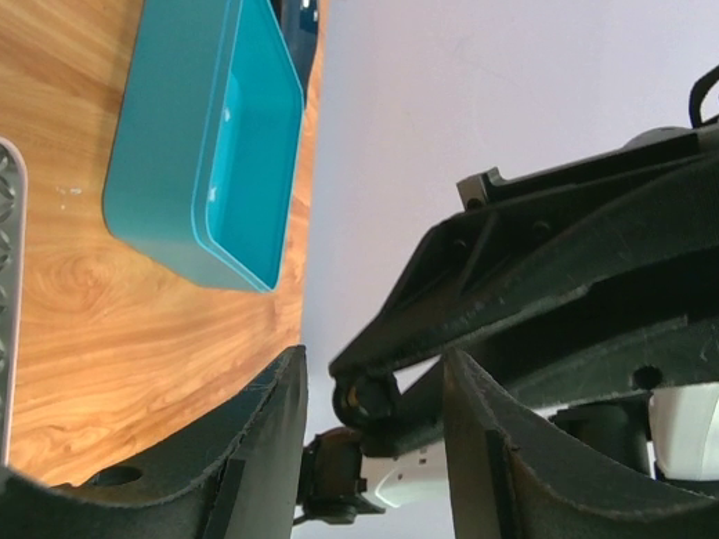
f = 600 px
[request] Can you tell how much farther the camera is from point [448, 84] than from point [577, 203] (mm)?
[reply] 727 mm
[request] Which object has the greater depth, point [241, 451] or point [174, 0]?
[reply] point [174, 0]
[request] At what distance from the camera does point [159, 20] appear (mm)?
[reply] 360 mm
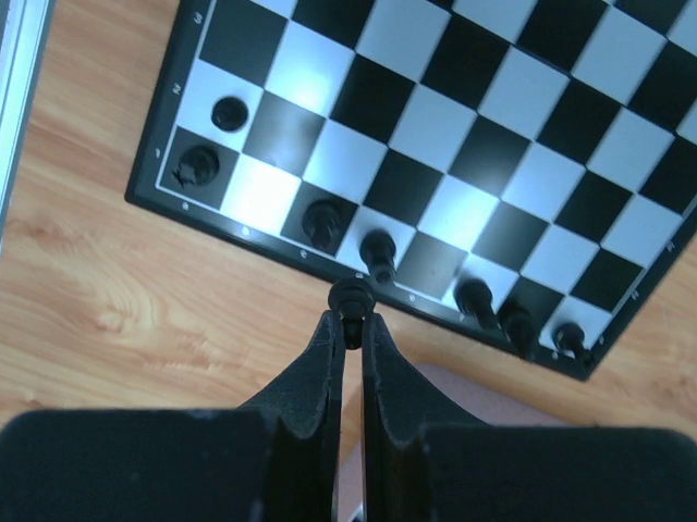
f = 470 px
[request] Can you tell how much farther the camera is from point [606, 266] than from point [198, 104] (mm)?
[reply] 34 mm
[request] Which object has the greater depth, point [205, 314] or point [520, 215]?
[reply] point [205, 314]
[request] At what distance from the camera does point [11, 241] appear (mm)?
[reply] 258 mm
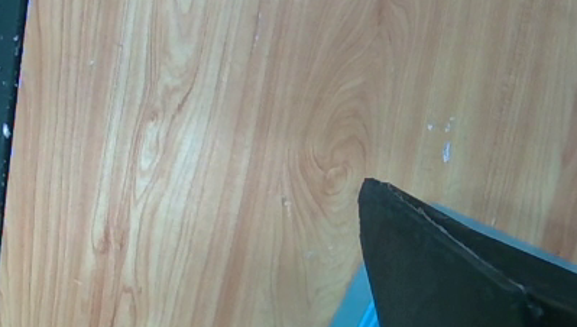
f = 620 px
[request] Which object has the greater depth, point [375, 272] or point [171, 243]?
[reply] point [171, 243]
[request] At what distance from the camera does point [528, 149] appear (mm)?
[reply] 295 mm
